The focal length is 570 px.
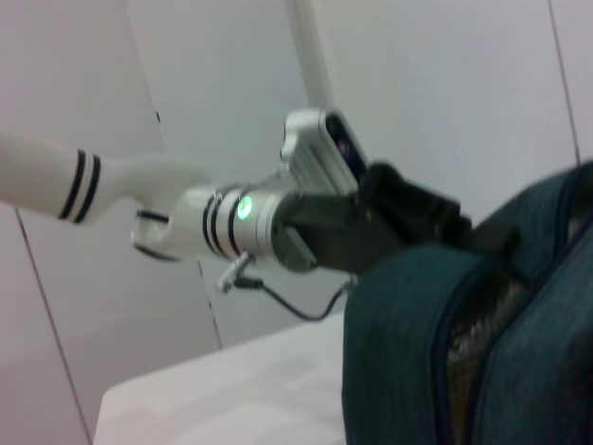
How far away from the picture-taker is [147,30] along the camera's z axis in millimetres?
1364

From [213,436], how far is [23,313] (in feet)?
3.665

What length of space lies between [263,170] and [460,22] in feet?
2.521

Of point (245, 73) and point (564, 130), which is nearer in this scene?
point (564, 130)

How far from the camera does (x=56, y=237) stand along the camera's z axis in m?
1.449

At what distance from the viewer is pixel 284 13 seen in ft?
4.582

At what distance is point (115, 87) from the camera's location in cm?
140.0

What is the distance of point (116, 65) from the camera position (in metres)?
1.390

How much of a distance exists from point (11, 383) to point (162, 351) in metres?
0.377

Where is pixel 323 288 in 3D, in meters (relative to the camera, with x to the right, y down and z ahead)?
(0.073, 0.181, 1.556)

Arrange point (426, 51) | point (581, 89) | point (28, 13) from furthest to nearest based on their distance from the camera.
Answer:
point (28, 13)
point (426, 51)
point (581, 89)

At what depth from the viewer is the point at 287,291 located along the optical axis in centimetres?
154.8

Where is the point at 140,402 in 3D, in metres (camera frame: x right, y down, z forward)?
(-0.172, 0.199, 0.636)

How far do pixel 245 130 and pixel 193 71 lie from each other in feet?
0.611

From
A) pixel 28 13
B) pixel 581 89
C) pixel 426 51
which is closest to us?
pixel 581 89

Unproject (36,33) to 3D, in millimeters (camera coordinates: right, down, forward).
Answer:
(-604, -439, 1349)

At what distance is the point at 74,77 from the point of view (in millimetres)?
1381

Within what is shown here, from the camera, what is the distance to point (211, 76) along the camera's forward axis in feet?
4.576

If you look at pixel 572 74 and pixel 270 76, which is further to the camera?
pixel 270 76

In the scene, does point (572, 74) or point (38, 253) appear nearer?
point (572, 74)

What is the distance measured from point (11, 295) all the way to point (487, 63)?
125.3 cm

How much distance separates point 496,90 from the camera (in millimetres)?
728
